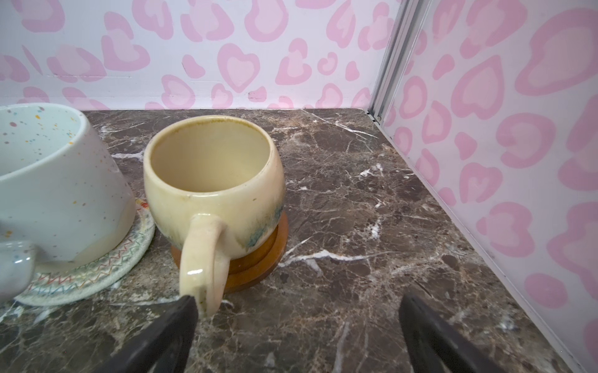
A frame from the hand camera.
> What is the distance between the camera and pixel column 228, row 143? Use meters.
Estimated at 0.18 meters.
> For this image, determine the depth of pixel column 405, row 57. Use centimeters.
About 40 centimeters.
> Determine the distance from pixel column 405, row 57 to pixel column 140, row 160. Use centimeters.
About 47 centimeters apart.
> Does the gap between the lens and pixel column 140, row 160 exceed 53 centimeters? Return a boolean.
False
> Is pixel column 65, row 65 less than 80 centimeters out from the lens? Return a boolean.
True
